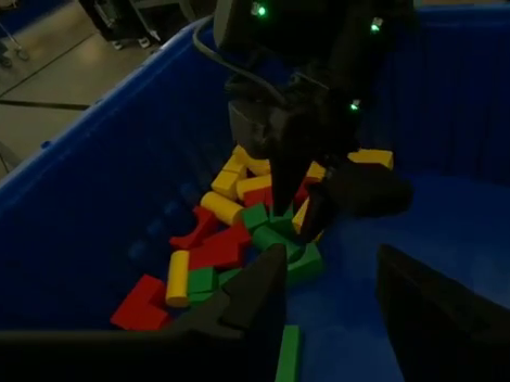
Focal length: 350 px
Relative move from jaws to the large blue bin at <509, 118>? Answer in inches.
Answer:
right: 7.8; up: 0.4; forward: 10.3
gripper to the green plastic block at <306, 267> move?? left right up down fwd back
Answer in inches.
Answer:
left: 0.3; down: 5.8; forward: 9.5
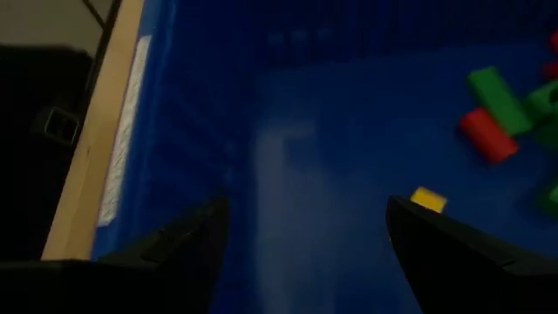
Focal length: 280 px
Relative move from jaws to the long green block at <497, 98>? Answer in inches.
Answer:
right: 9.5; up: 0.2; forward: 9.3
